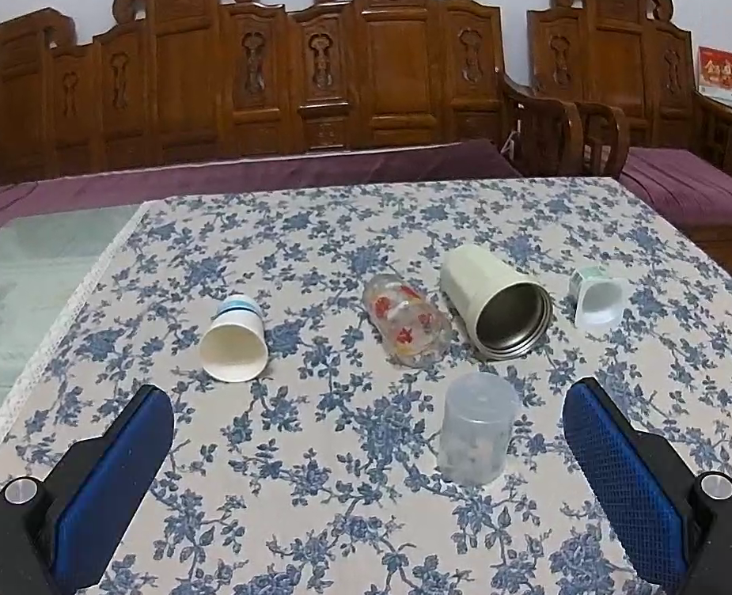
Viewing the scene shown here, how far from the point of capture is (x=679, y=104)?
1449mm

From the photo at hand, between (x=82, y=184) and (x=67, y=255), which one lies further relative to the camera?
(x=82, y=184)

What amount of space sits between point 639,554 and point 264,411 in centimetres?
41.6

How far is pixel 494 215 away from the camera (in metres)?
0.802

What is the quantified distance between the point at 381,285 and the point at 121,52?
1.451 metres

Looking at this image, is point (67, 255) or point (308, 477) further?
point (67, 255)

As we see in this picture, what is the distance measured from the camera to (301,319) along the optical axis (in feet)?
1.902

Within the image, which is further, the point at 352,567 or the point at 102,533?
the point at 352,567

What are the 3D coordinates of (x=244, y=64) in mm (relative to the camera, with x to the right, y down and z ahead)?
(-397, -747, 1412)

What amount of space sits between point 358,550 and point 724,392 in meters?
0.411

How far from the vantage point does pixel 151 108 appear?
1443mm

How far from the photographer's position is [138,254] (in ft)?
2.392

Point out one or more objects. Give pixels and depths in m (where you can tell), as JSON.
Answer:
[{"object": "white paper cup", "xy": [234, 339], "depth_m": 0.472}, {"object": "cream steel tumbler", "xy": [498, 301]}, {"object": "armchair", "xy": [672, 123], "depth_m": 1.467}, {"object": "small clear cup", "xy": [598, 301]}, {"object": "translucent plastic cup", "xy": [478, 428], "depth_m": 0.335}, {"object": "red-flowered glass", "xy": [407, 319]}]

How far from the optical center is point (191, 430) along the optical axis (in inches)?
17.02

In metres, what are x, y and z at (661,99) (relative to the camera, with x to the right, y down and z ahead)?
(1.096, -0.704, 1.446)

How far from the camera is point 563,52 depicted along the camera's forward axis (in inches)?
55.77

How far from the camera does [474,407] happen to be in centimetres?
34.7

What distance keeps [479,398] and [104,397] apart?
38.4 cm
